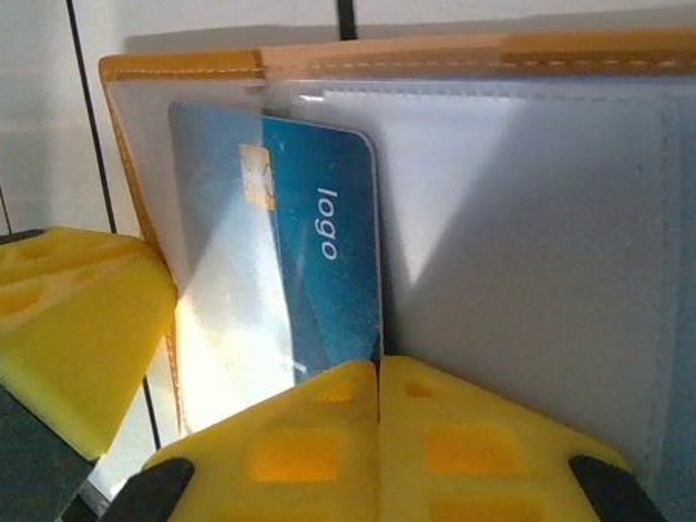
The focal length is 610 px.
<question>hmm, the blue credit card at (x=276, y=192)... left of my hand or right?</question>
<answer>Left</answer>
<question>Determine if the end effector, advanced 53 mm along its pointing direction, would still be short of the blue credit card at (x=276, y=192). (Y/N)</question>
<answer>N</answer>
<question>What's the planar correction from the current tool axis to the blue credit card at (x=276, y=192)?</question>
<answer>Left by 17 mm; up by 23 mm</answer>
